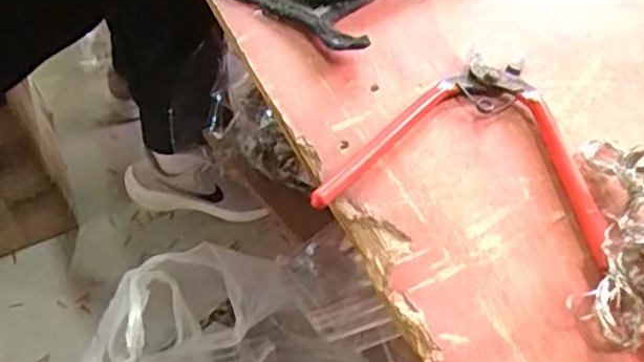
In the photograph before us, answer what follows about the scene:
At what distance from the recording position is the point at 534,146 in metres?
0.328

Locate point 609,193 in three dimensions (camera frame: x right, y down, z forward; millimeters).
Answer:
(133, 6, 307)

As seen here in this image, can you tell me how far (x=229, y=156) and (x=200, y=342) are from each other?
21.7 cm

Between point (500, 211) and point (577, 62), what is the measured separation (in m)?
0.122

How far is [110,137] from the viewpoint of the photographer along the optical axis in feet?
4.012

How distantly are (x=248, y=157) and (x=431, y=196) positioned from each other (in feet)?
1.545

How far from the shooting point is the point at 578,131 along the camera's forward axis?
33.3 cm

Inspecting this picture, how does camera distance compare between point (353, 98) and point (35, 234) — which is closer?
point (353, 98)

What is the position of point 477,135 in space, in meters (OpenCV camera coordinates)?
(0.079, -0.023, 0.338)

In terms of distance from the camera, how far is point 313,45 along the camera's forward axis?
391 millimetres

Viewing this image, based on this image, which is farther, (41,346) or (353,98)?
(41,346)

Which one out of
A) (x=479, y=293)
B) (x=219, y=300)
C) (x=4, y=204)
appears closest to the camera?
(x=479, y=293)

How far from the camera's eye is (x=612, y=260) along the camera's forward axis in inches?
10.53

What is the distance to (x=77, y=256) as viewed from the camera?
100.6cm

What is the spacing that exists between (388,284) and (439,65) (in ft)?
0.504

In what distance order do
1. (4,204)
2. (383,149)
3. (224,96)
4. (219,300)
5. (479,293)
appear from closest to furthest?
(479,293), (383,149), (224,96), (219,300), (4,204)

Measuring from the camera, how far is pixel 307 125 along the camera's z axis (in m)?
0.348

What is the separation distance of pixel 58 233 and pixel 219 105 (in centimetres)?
45.7

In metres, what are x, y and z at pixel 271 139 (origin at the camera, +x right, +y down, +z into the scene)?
(-0.057, -0.047, 0.746)

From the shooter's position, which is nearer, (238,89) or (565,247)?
(565,247)

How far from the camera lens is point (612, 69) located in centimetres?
36.5

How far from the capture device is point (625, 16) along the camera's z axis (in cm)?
39.8

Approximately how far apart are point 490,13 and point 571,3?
51mm
